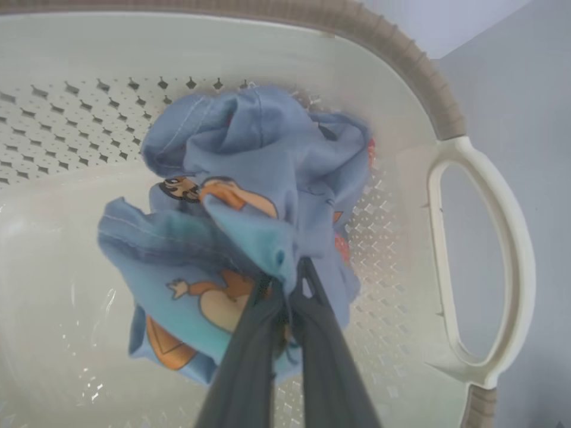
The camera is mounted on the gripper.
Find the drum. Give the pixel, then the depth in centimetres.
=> drum not found
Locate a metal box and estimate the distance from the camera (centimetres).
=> not in the image
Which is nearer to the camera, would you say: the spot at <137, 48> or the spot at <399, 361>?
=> spot at <137, 48>
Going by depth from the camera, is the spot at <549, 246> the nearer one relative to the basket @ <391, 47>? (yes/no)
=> no
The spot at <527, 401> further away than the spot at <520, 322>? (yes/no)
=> yes
